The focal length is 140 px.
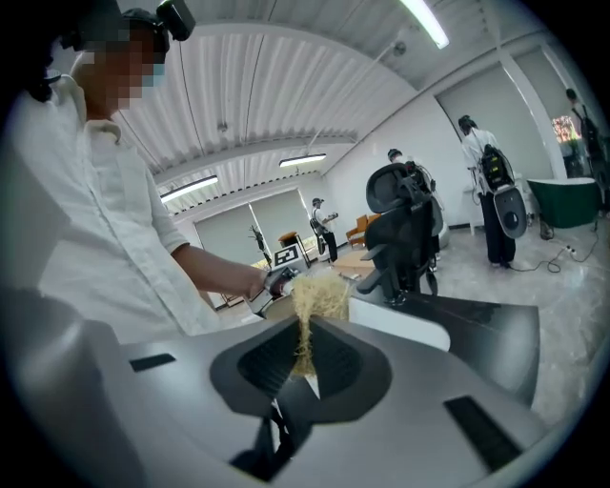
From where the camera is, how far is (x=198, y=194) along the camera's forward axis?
294.1 cm

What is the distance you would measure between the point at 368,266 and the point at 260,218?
3.257 m

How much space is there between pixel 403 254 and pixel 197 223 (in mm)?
4447

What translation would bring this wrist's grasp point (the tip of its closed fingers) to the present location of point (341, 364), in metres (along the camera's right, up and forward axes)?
(0.028, -0.017, -0.039)

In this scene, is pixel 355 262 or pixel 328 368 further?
pixel 355 262

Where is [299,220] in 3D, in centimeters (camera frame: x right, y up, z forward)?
(-20.2, 72.4, 437.6)

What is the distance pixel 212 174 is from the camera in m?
2.494

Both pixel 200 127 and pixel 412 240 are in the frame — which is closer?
pixel 412 240

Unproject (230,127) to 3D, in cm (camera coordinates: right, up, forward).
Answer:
(-112.2, 172.6, 162.4)

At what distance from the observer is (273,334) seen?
0.077 meters

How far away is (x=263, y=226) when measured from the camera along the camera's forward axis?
13.005ft

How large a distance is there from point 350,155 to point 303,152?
1.401 m

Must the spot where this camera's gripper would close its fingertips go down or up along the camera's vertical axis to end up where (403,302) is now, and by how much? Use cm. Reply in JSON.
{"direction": "down", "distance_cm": 12.5}

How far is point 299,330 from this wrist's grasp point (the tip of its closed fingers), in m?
0.015

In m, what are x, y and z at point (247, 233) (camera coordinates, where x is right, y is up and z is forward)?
(-1.654, 0.285, 3.856)

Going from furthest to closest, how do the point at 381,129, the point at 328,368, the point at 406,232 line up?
the point at 381,129 > the point at 406,232 > the point at 328,368

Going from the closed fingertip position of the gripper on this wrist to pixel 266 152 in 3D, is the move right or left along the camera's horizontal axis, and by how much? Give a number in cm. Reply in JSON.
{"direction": "left", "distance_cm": 73.6}

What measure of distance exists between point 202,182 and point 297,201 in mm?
2751

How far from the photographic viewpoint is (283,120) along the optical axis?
6.373 ft

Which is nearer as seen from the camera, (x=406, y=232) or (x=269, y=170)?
(x=406, y=232)

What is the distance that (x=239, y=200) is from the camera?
3.787 m

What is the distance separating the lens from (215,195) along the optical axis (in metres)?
3.420

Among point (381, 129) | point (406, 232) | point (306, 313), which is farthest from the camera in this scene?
point (381, 129)

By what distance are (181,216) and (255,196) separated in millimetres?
2200

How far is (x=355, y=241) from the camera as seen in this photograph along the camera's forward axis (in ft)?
12.881

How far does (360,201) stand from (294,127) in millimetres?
2599

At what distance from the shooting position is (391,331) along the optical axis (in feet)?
1.034
